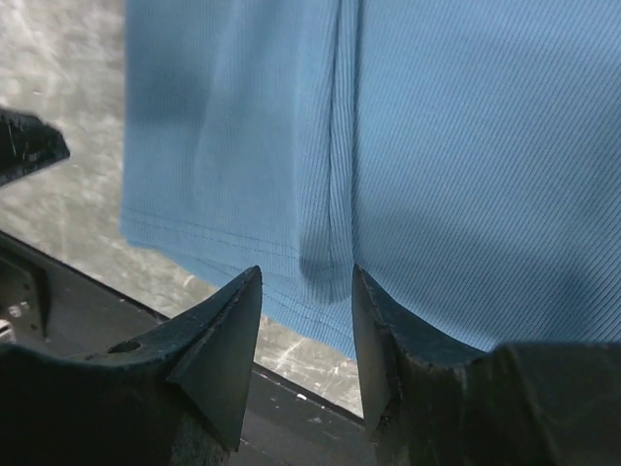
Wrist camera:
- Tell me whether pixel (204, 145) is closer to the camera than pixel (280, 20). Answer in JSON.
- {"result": false}
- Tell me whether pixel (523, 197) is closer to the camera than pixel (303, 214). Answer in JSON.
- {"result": true}
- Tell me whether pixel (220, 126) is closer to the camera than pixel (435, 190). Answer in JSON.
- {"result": false}
